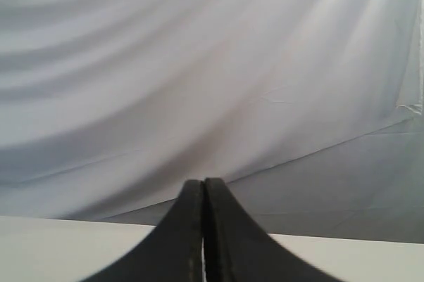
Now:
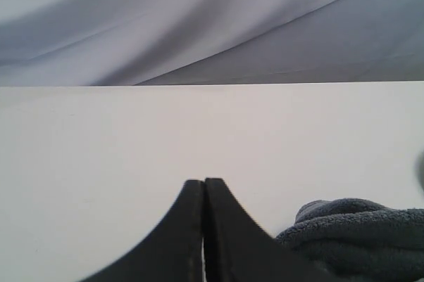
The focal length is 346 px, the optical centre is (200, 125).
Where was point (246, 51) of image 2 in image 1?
[232, 190]
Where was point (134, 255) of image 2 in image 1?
on the gripper
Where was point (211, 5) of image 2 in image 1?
[202, 147]
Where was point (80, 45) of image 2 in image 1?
[75, 172]
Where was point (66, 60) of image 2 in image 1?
[58, 185]
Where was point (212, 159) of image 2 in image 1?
out of view
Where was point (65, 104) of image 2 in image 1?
[50, 239]
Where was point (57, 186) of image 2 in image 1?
out of view
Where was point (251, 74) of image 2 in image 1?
hidden
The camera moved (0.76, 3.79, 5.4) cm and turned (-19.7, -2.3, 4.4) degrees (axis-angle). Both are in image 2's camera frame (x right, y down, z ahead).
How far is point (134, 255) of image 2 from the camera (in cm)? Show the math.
In image 1: it moves with the camera, so can't triangulate
Estimated depth ≈ 6.8 cm
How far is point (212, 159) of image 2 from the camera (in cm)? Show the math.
In image 1: out of view, so can't triangulate
Estimated depth ≈ 48.0 cm
